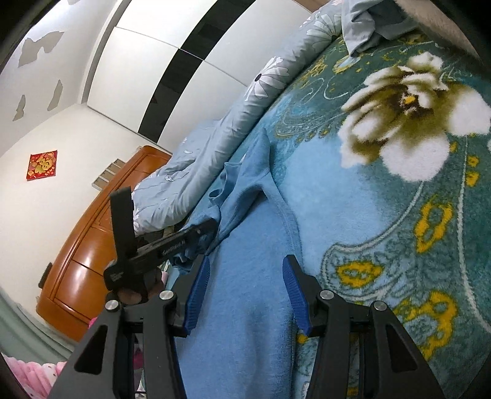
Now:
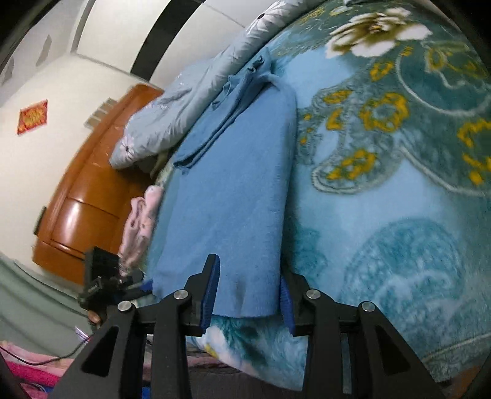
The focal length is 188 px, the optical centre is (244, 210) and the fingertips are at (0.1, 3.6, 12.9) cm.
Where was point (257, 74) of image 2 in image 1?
[250, 179]
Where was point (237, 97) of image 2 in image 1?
[231, 206]
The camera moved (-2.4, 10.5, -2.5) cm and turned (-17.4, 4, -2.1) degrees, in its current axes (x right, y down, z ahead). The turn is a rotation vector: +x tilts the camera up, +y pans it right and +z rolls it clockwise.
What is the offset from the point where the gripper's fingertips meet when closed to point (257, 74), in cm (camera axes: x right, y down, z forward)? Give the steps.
In image 1: (250, 179)
Lens distortion: too large to triangulate
Estimated depth ≈ 23.4 cm
Right of the camera ≈ 2.0 cm
Down from the camera ≈ -20.9 cm
From the fingertips = (right, down, depth) - fingertips = (2.0, -20.9, 23.4) - (0.1, 3.6, 12.9) = (1.9, -24.5, 10.5) cm
Between the fingers? no
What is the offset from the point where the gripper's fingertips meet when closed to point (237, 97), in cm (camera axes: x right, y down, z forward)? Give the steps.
In image 1: (231, 206)
Lens distortion: too large to triangulate
Estimated depth ≈ 26.8 cm
Right of the camera ≈ -1.2 cm
Down from the camera ≈ -18.6 cm
From the fingertips = (right, down, depth) - fingertips = (-1.2, -18.6, 26.8) - (0.1, 3.6, 12.9) = (-1.3, -22.2, 13.9) cm
Between the fingers? no
